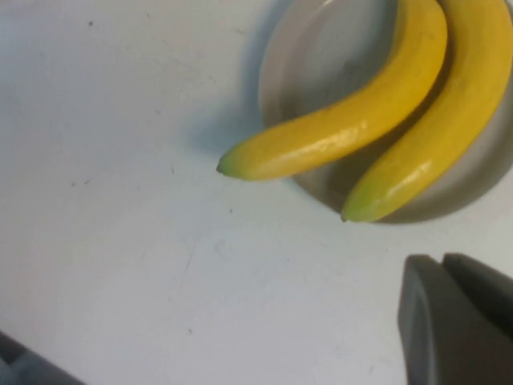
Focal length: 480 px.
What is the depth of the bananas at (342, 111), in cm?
29.7
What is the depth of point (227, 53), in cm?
36.8
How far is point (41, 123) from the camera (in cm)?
37.9
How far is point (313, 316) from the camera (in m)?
0.36
